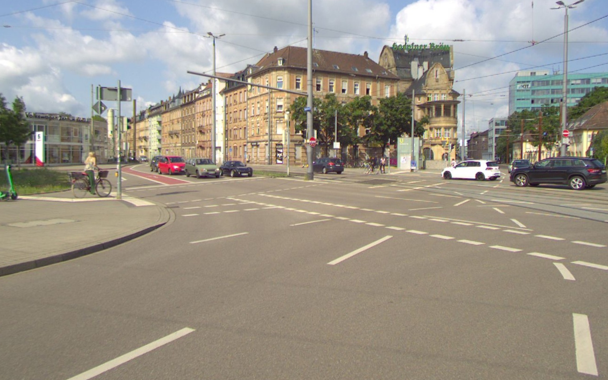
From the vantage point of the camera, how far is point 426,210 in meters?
13.6

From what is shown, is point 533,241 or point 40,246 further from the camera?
point 533,241

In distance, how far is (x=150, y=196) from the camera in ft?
63.3

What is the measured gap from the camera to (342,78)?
78954 millimetres

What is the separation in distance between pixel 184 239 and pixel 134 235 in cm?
146

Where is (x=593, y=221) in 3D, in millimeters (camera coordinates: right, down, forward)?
(7112, 716, 12001)

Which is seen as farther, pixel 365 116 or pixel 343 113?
pixel 365 116

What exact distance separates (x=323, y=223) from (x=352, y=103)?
194 ft

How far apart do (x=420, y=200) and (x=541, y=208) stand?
3.70 meters

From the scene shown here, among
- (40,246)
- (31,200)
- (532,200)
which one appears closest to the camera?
(40,246)

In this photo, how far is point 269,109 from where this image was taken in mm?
73701

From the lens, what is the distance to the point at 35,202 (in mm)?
15091

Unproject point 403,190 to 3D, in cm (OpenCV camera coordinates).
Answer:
(453, 0, 2154)

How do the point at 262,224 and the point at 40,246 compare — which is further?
the point at 262,224

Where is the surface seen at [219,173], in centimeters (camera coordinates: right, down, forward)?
(-652, -119, 3512)

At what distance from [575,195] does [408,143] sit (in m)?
43.1

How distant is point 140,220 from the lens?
456 inches

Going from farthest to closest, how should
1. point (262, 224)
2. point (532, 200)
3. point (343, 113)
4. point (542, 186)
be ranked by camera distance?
point (343, 113) → point (542, 186) → point (532, 200) → point (262, 224)

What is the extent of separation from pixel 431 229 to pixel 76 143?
234 ft

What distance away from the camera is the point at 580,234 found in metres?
9.61

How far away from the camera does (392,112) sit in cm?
7130

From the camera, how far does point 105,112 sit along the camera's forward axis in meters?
17.4

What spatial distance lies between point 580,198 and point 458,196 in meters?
4.67
